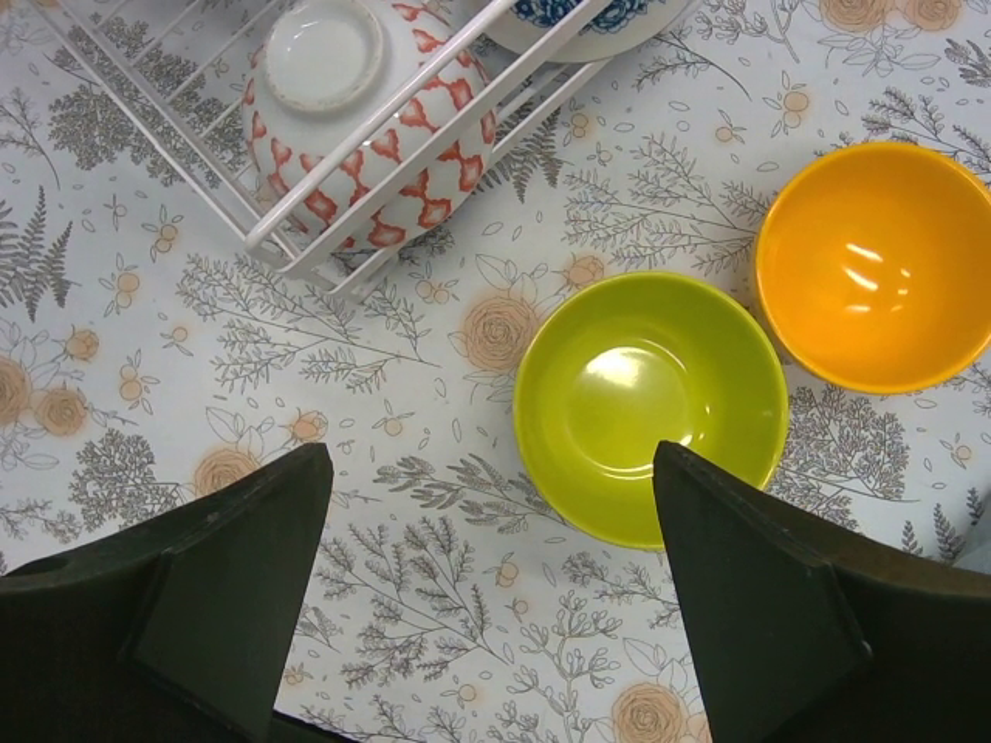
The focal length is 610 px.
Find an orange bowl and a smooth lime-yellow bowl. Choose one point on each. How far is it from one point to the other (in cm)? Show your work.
Orange bowl: pixel (875, 240), depth ≈ 29.5 cm
Smooth lime-yellow bowl: pixel (648, 359), depth ≈ 29.1 cm
Offset across the image ≈ 12.8 cm
Depth offset = 29.5 − 29.1 = 0.4 cm
Straight-line distance = √(offset across the image² + depth offset²) = √(12.8² + 0.4²) = 12.8 cm
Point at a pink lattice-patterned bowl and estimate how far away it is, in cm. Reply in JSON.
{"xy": [332, 61], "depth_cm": 23.1}
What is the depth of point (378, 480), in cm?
33.1
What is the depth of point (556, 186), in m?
0.331
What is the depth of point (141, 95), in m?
0.345
